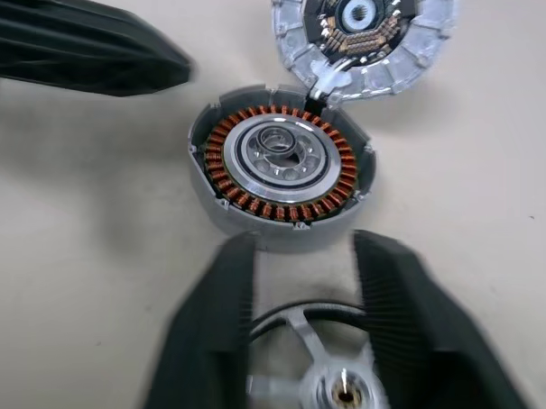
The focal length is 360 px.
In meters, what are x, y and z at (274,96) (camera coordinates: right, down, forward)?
(0.001, -0.061, 0.202)

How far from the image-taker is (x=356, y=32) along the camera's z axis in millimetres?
192

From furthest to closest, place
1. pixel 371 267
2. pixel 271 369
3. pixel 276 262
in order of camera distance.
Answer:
pixel 276 262 → pixel 271 369 → pixel 371 267

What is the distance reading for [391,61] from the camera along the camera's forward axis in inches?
7.47

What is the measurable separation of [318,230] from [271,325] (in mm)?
45

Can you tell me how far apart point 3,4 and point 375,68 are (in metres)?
0.163

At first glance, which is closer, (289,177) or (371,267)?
(371,267)

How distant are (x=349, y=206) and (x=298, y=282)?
43 mm

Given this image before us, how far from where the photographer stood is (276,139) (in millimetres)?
184

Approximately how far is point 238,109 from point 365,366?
0.460 feet

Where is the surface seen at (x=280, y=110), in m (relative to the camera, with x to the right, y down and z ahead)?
(0.004, -0.053, 0.203)

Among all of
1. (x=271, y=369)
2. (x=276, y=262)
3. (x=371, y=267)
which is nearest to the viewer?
(x=371, y=267)

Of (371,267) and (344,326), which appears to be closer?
(371,267)

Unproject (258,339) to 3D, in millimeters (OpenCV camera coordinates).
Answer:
(-6, 55, 146)

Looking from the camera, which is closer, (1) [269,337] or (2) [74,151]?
(1) [269,337]

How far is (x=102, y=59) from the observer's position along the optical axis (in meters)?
0.118

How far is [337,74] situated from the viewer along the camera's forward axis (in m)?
0.195

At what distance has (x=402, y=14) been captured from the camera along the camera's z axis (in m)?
0.183

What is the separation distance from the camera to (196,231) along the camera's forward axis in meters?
0.172

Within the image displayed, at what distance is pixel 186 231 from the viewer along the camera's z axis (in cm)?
17.1

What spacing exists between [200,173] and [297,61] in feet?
0.299

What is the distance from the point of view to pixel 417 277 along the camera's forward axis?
7.4 centimetres
